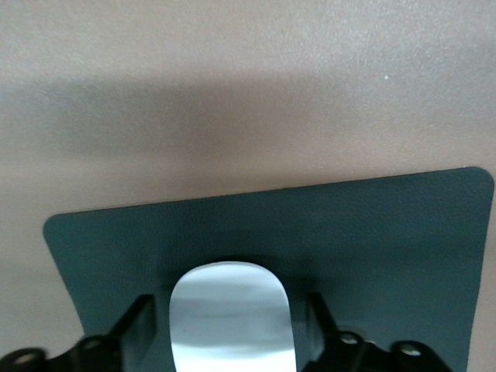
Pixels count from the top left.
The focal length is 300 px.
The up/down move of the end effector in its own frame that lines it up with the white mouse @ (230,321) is 0.5 cm down.
